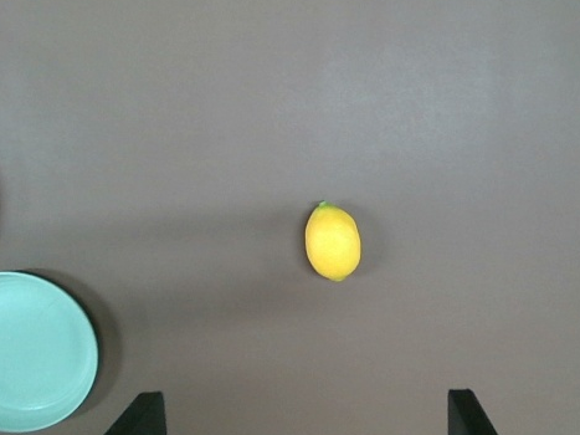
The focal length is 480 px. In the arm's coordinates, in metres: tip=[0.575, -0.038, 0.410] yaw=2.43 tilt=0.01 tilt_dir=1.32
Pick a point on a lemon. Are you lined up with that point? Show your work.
Lemon: at (332, 233)
Where the gripper would land: (324, 235)
Offset right in the image ≈ 0.009 m
Offset up in the image ≈ 0.002 m
Image right, in the arm's axes = (cos(yaw), sin(yaw)) = (cos(2.43), sin(2.43)) = (-0.757, 0.653)
Image up, in the arm's axes = (-sin(yaw), cos(yaw)) = (-0.653, -0.757)
Move = offset right × image right + offset up × image up = 0.009 × (-0.757, 0.653) + 0.002 × (-0.653, -0.757) = (-0.008, 0.004) m
Target = tip + move = (0.575, -0.038) + (-0.008, 0.004) = (0.567, -0.034) m
Length of the move = √((-0.008)² + 0.004²) = 0.009 m
Lined up (within 0.02 m)? 0.009 < 0.02, so yes
